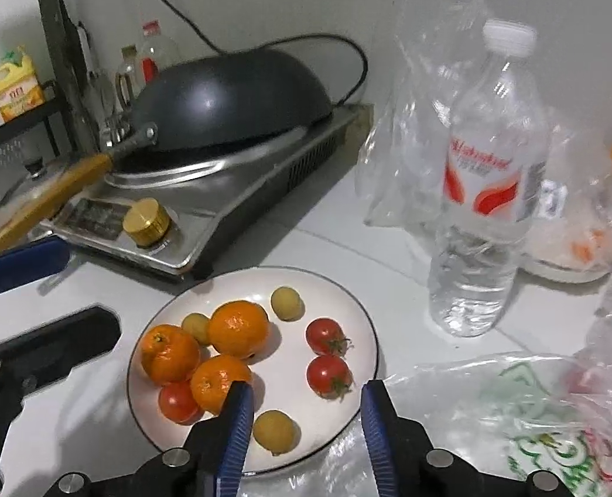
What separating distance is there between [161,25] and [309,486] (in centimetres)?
87.1

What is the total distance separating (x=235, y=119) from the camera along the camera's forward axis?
1.296 ft

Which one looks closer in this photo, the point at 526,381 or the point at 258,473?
the point at 258,473

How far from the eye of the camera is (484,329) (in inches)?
10.16

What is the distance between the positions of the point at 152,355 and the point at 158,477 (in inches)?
6.98

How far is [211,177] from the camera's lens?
353 millimetres

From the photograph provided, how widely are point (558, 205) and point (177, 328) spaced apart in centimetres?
34.1

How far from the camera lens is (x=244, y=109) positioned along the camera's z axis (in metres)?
0.398

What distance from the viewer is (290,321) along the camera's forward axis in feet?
0.930

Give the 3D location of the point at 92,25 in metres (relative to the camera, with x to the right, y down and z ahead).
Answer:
(-0.587, -0.652, 0.738)

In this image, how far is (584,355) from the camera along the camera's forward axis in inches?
7.09

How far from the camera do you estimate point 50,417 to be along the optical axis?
8.86 inches

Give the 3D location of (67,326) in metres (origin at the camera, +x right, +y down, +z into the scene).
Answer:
(-0.078, 0.023, 0.097)

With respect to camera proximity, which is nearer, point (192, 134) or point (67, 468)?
point (67, 468)

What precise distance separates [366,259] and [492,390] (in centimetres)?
18.7

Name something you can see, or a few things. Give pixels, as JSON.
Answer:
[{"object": "water bottle", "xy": [487, 175]}]

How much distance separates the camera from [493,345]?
0.252m

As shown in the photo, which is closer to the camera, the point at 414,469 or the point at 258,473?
the point at 414,469
